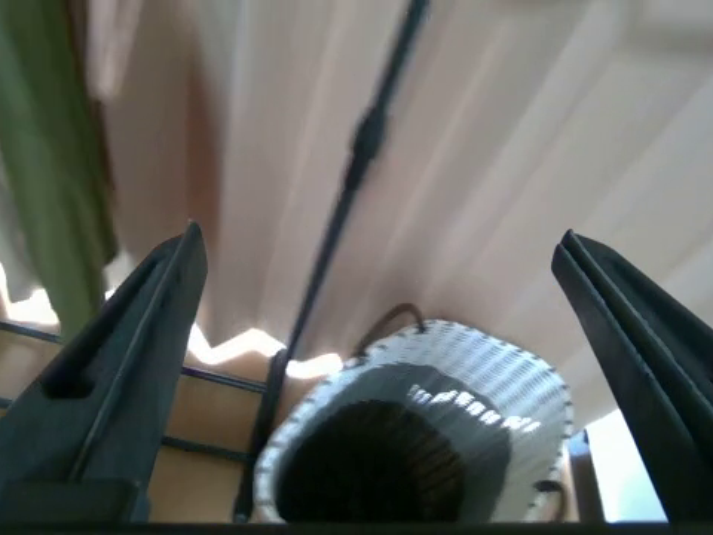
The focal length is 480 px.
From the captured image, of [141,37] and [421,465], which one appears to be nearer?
[141,37]

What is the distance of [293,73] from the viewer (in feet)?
2.24

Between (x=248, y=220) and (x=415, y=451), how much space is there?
582 mm

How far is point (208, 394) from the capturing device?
104.2 centimetres

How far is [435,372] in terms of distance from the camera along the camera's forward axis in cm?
91.4

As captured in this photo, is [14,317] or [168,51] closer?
[168,51]

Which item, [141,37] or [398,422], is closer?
[141,37]

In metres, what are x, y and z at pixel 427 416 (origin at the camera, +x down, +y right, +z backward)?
(0.307, 0.144, -1.000)

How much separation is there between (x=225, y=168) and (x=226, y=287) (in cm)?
31.9

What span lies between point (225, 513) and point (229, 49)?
0.83 meters

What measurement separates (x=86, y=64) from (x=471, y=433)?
887 millimetres

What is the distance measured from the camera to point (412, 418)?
1.01 m

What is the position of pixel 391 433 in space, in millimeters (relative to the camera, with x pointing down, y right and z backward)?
(349, 72, -1024)

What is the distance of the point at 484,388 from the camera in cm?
89.9

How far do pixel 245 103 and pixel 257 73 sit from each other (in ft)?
0.17

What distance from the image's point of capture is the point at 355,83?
2.248 ft

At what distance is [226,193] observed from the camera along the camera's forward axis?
861 millimetres

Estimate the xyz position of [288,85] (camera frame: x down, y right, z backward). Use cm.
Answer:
(-26.2, -9.8, -69.6)

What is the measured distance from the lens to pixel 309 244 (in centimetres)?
95.0

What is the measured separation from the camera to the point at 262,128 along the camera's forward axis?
2.466 feet

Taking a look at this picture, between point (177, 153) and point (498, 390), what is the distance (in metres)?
0.69
